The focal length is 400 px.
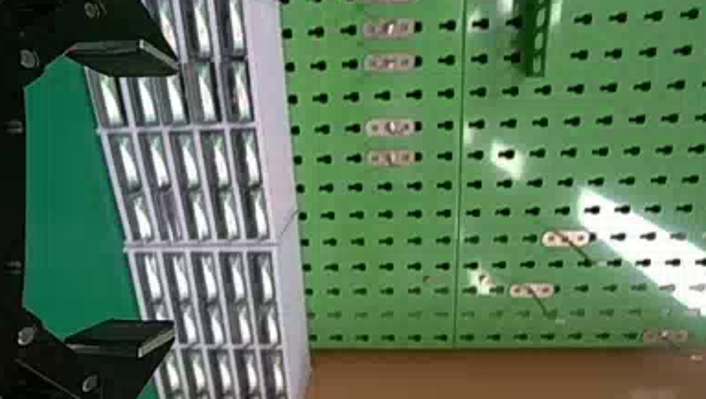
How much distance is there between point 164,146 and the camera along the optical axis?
51.6 centimetres

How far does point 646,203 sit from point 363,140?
479 mm

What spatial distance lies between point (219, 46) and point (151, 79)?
0.316 feet

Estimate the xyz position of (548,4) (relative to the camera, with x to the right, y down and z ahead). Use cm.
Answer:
(25.4, -25.3, 50.7)

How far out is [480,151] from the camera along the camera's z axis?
64.9 centimetres

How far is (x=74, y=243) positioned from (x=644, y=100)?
823mm

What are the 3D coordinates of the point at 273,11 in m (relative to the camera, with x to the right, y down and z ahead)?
(-0.114, -0.268, 0.566)

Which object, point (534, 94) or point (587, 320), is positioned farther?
point (587, 320)

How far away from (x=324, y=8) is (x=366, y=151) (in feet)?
0.746

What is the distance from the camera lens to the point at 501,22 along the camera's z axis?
1.912 feet

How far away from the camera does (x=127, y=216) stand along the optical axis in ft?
1.815

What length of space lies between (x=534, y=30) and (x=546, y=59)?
0.058 metres

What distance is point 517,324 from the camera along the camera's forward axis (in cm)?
72.5

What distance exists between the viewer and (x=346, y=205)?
2.245 ft

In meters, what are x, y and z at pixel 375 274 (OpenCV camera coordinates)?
(0.042, 0.136, 0.718)

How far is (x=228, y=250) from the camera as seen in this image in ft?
1.834

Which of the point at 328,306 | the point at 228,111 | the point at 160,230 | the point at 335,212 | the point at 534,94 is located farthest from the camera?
the point at 328,306

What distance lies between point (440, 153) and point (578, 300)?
1.211ft

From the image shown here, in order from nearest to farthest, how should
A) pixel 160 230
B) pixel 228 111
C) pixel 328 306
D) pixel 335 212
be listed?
pixel 228 111
pixel 160 230
pixel 335 212
pixel 328 306

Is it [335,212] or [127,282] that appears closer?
[127,282]

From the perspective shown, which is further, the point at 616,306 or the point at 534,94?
the point at 616,306

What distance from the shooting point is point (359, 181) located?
668 millimetres

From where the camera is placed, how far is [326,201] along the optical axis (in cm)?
68.5
